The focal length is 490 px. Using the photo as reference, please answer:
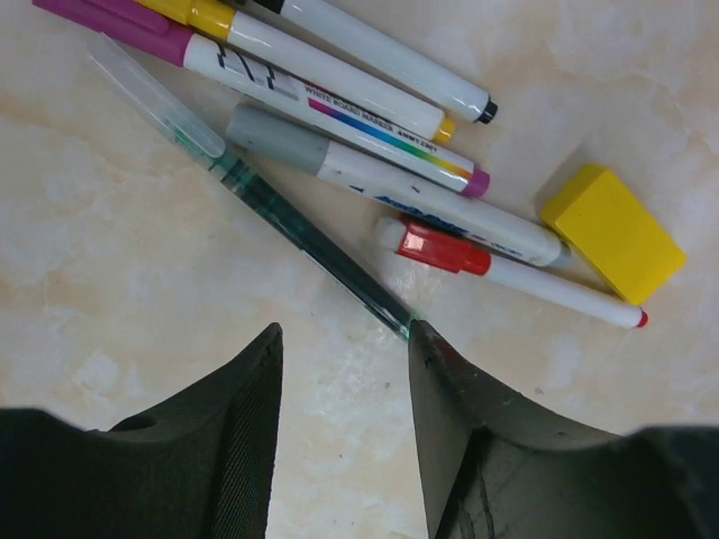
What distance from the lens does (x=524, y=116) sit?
0.161 meters

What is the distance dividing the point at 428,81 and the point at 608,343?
128mm

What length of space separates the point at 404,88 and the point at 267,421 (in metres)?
0.106

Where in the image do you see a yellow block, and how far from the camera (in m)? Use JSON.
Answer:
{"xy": [613, 234], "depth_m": 0.166}

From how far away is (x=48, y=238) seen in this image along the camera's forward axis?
0.513 feet

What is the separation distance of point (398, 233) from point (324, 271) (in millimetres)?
29

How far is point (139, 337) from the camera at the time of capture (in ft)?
0.564

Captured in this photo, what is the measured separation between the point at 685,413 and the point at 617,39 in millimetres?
162

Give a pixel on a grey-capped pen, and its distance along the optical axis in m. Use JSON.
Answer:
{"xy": [394, 185], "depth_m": 0.153}

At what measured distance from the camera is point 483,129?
0.528 feet

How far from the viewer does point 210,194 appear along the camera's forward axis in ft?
0.518

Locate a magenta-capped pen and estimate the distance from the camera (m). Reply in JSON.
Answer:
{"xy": [316, 102], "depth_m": 0.143}

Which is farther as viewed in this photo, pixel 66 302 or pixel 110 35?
pixel 66 302

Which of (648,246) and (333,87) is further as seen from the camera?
(648,246)

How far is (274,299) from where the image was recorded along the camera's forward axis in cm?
17.3

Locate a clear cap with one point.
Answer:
[160, 99]

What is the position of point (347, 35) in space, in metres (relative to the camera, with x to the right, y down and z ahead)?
(-0.003, -0.067, 0.139)

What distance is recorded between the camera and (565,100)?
0.161 meters

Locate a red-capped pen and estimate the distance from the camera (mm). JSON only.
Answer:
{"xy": [504, 271], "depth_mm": 170}

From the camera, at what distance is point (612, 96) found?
0.162 m

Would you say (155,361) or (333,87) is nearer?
(333,87)

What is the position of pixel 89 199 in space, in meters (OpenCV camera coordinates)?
(-0.087, -0.023, 0.154)
